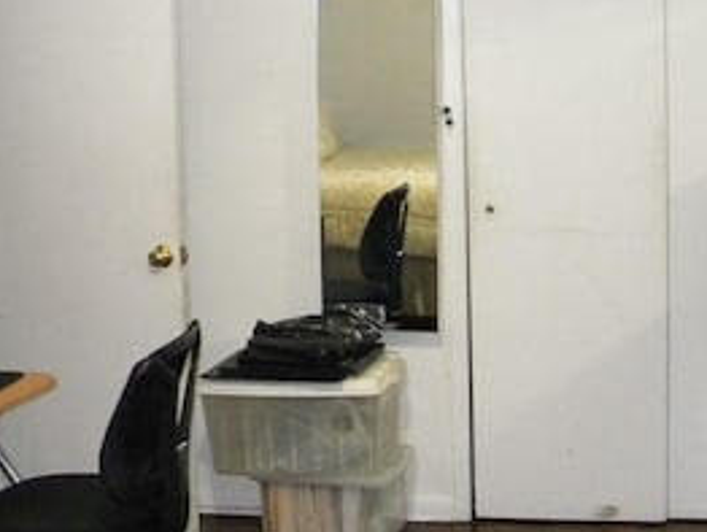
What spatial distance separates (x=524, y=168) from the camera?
4.59m

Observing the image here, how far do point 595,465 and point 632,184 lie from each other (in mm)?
907

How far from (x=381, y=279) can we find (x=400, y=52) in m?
0.72

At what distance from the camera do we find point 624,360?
4.62m

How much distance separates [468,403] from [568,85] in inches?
41.9

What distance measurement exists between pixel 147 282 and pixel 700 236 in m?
1.74

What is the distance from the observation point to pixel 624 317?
459 cm

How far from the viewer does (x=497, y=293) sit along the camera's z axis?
4662mm

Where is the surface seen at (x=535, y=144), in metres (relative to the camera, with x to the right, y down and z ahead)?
(0.57, -0.38, 4.57)

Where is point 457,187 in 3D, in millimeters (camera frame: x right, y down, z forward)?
(328, -246, 4613)

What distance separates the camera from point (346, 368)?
4.37 metres

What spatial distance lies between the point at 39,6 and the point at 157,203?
0.72m

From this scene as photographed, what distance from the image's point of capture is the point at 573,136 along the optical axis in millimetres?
4543

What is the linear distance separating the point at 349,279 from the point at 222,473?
739 mm

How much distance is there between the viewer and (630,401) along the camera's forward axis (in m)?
4.63

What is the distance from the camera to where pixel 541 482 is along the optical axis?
4718 millimetres

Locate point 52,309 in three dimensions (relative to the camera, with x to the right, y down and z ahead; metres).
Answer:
(-0.97, 0.14, 4.76)

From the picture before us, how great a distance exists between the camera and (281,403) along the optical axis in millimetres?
4472
